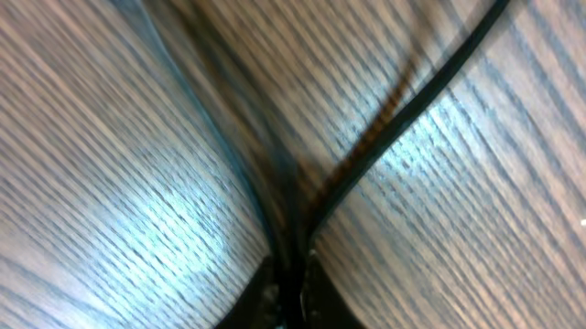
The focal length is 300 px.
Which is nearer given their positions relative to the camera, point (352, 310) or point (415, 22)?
point (415, 22)

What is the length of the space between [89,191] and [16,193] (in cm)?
2.3

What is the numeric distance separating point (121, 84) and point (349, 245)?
0.083 m

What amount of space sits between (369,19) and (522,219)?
0.077 metres

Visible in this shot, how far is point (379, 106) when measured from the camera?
0.274 ft

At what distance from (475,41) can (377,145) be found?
3.7 centimetres

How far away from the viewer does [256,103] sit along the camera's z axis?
84 millimetres

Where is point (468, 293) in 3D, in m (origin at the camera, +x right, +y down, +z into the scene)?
(0.059, 0.044, 0.100)

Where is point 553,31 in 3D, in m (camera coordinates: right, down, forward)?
(0.068, -0.035, 0.078)

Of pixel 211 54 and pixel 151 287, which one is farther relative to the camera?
pixel 151 287

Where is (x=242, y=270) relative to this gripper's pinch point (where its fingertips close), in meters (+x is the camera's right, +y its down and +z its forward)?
(-0.016, 0.001, 0.003)

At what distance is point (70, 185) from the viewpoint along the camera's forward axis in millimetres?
91

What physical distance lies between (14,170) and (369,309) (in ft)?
0.400

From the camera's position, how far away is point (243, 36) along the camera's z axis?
0.079 m

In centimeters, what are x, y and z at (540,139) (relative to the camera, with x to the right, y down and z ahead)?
(7.1, -0.7, 8.5)

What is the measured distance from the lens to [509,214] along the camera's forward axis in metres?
0.092

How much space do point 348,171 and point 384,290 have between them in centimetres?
4.4

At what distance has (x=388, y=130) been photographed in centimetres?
8.5

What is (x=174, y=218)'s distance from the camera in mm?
93

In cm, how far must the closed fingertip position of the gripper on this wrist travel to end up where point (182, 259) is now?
3.6

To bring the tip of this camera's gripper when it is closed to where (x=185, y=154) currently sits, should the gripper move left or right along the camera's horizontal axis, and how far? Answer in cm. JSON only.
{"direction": "left", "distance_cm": 3.1}

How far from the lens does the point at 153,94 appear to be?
0.083 meters

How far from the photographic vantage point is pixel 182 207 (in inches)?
3.64

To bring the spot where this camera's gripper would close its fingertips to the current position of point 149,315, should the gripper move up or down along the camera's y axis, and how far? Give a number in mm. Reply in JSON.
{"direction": "down", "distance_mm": 20}
